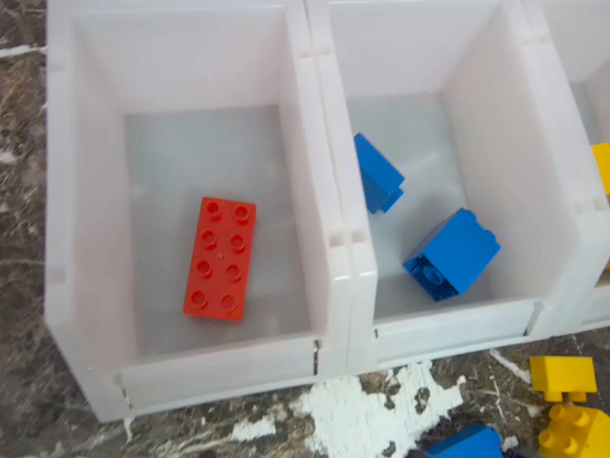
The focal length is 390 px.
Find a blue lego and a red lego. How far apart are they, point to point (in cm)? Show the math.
Blue lego: pixel (452, 257), depth ≈ 22.0 cm
Red lego: pixel (225, 223), depth ≈ 22.3 cm
Gap in the image plane ≈ 13.0 cm
Depth gap = 22.3 - 22.0 = 0.3 cm
Straight-line distance = √(gap in the image plane² + depth gap²) = √(13.0² + 0.3²) = 13.0 cm
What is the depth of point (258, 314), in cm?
23.2
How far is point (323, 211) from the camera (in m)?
0.17
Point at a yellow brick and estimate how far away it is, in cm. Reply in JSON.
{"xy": [586, 442], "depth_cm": 20.8}
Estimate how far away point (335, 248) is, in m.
0.17
